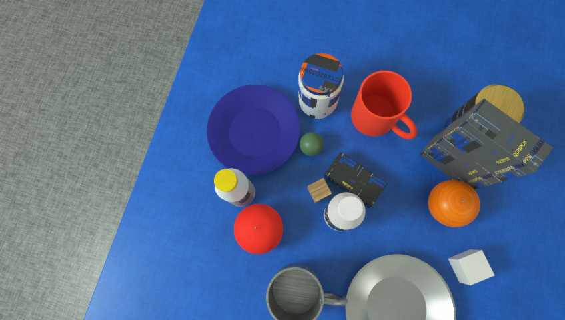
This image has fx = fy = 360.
From the camera, how far is the box at pixel [355, 179]? No need to be exact. Answer in a sentence. In this image, the depth of the box at pixel [355, 179] is roughly 58 centimetres.
Check if the block at pixel [319, 190] is closer to camera than the point at [472, 142]. Nope.
Please tell me whether the cube at pixel [471, 267] or the mug at pixel [384, 103] is farther from the camera. Answer in a sentence. From the camera's viewpoint, the farther of the cube at pixel [471, 267] and the mug at pixel [384, 103] is the mug.
